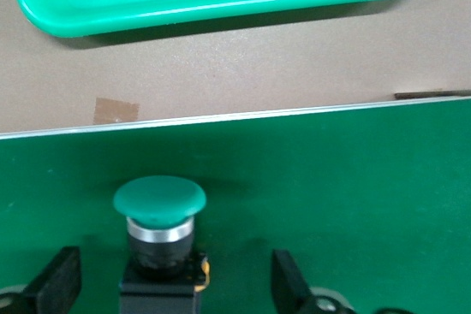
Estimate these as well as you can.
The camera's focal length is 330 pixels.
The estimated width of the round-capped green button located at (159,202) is 0.039 m.
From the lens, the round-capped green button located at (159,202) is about 0.140 m away.
